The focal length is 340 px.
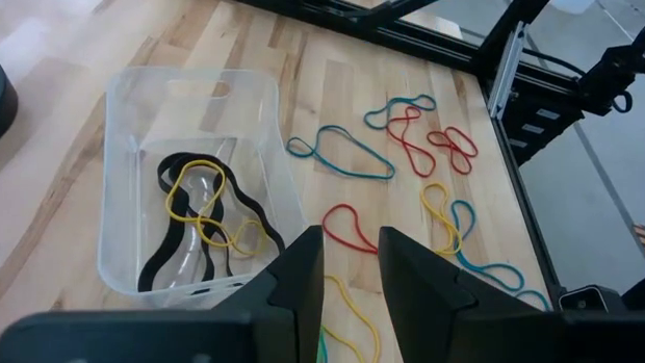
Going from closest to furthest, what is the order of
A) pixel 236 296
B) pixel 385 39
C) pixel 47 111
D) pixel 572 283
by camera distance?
1. pixel 236 296
2. pixel 47 111
3. pixel 385 39
4. pixel 572 283

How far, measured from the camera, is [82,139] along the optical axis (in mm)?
315

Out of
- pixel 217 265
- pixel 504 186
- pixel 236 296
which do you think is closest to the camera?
pixel 236 296

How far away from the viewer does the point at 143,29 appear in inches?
16.73

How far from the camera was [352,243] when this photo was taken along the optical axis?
33.0 cm

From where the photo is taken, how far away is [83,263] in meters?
0.255

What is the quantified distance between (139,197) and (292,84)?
0.782 ft

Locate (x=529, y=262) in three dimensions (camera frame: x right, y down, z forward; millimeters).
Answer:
(234, 92, 379)

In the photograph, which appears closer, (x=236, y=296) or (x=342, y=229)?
(x=236, y=296)

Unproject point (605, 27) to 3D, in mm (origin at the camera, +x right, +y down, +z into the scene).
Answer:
(2902, -1576, 3421)

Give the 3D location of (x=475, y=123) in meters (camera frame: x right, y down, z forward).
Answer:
(0.233, -0.088, 0.509)

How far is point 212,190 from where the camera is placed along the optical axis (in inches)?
12.49

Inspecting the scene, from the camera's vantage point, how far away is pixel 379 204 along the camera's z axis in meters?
0.369

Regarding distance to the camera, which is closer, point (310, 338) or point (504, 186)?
point (310, 338)

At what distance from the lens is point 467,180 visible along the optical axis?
0.431m

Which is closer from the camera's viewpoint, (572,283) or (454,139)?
(454,139)

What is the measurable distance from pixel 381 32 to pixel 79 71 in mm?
425

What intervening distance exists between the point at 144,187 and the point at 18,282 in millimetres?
109

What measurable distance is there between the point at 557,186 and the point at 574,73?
1.433 metres

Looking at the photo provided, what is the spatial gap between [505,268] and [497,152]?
188mm

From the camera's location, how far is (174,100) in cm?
37.3

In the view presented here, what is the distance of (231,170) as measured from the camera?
0.323m

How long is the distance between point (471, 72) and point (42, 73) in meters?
0.612
